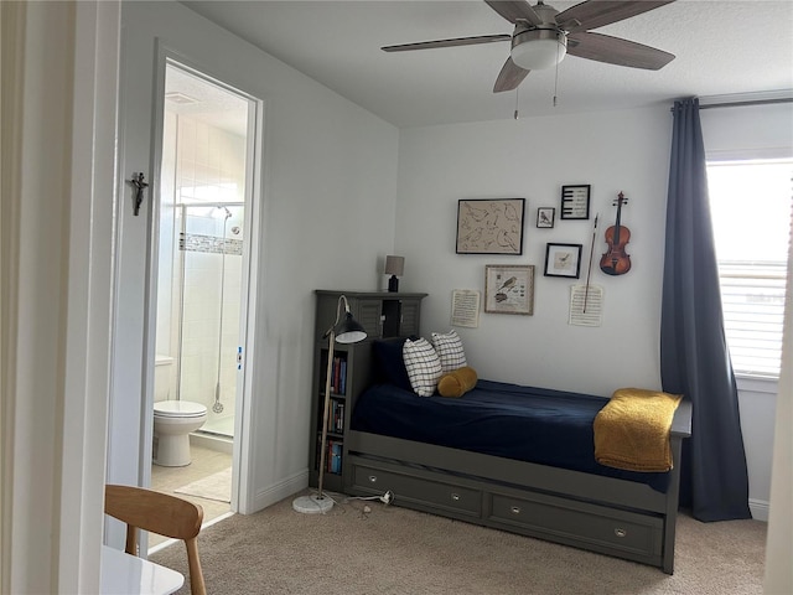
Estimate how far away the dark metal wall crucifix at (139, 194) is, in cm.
259.8
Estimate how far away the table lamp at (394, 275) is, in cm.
443.8
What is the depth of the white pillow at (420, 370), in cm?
374.8
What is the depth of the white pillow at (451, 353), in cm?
420.7
